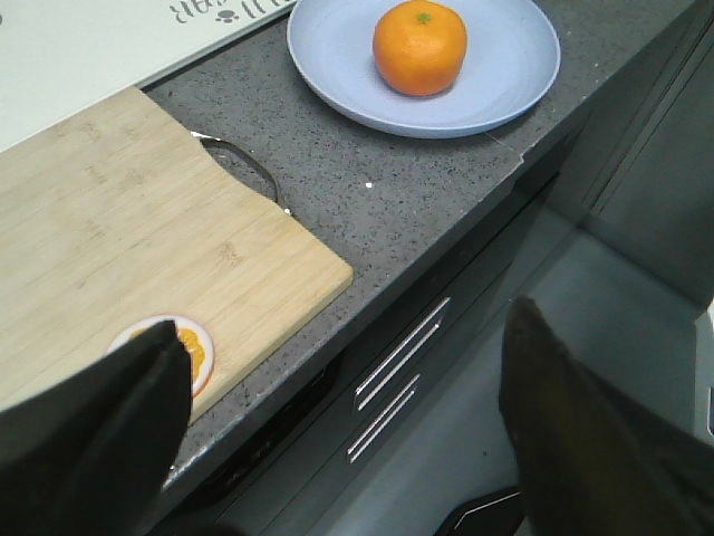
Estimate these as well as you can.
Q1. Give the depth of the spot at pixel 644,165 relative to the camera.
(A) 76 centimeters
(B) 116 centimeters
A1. (B) 116 centimeters

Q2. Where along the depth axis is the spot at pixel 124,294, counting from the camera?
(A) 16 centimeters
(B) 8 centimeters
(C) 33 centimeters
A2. (C) 33 centimeters

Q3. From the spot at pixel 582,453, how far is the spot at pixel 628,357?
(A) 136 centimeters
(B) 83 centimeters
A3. (A) 136 centimeters

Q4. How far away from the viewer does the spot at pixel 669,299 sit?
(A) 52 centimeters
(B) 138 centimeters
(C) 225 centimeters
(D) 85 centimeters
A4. (B) 138 centimeters

